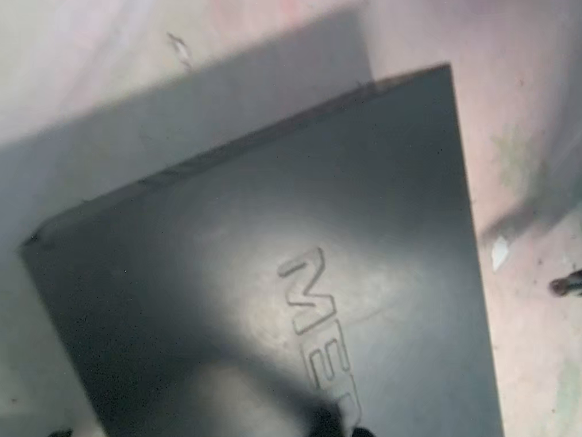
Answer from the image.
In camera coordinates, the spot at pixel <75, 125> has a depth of 3.1 in.
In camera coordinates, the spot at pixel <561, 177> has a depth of 7.0 in.
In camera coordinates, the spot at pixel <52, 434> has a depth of 3.2 in.
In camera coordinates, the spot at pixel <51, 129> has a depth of 3.0 in.
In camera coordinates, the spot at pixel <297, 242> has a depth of 3.3 in.
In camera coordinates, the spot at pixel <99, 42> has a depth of 3.2 in.
